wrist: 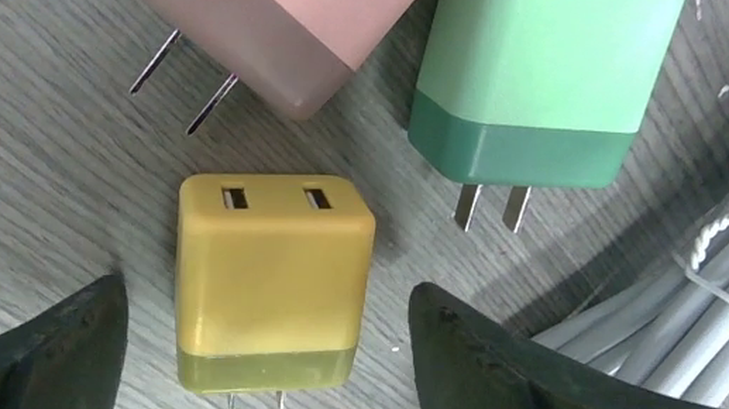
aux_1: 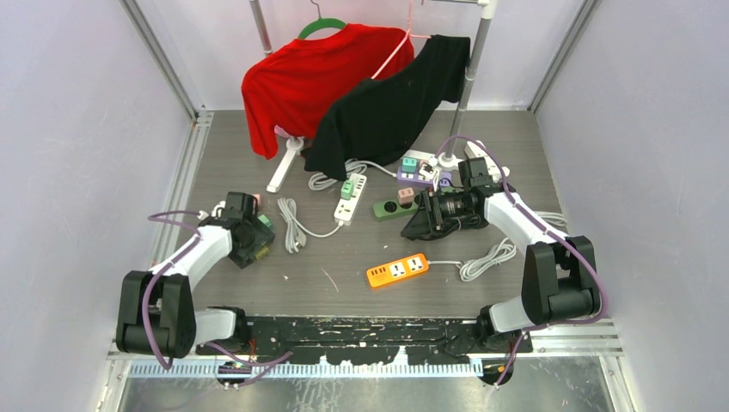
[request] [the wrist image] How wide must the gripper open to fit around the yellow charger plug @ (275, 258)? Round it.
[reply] roughly 4 cm
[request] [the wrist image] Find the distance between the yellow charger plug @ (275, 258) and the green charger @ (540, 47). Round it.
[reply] roughly 6 cm
